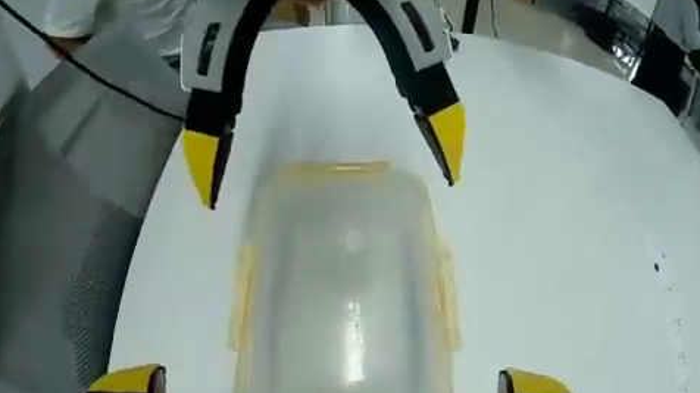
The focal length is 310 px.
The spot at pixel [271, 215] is 0.0 cm above the table.
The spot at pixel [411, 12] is 17.6 cm above the table.
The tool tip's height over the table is 8.8 cm.
